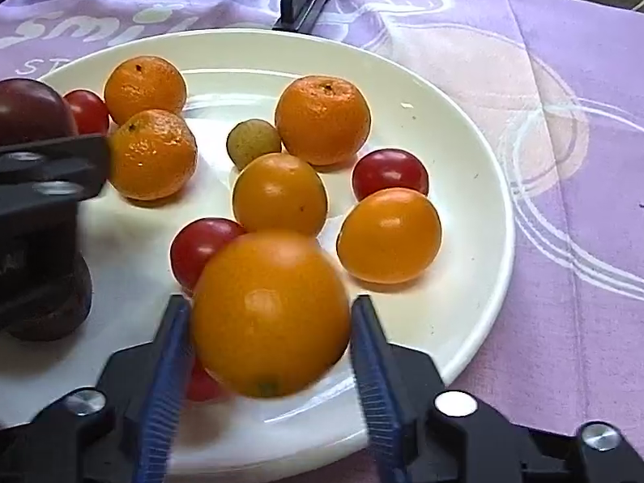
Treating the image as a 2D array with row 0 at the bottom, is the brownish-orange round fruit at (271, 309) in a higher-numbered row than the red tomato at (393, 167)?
no

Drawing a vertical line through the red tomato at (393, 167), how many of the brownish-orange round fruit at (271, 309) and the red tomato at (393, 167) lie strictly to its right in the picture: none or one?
none

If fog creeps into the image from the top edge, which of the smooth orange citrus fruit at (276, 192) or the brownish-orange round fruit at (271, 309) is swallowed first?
the smooth orange citrus fruit

